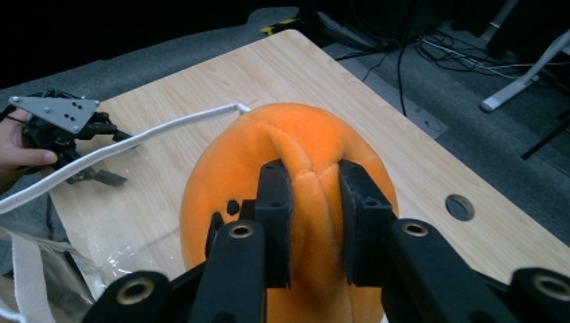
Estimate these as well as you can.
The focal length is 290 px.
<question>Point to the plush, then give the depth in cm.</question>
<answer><312, 182>, 9.0 cm</answer>
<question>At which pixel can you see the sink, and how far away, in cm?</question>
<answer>I don't see the sink anywhere in the frame.</answer>
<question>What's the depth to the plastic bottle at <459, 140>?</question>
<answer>I can't see the plastic bottle here.</answer>
